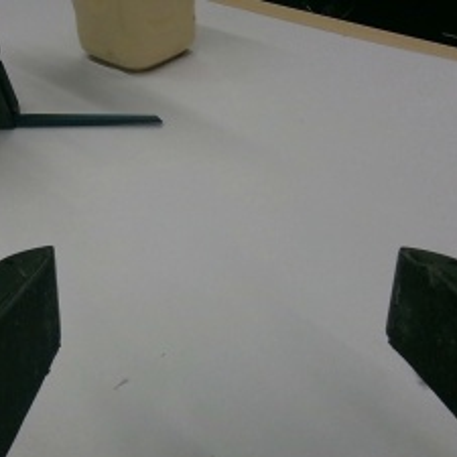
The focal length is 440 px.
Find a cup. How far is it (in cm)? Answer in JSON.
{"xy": [137, 33], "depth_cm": 33.5}
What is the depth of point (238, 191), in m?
0.244
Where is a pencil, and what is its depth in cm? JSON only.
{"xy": [86, 120], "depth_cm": 30.0}
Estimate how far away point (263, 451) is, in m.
0.144
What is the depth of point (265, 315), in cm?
18.4
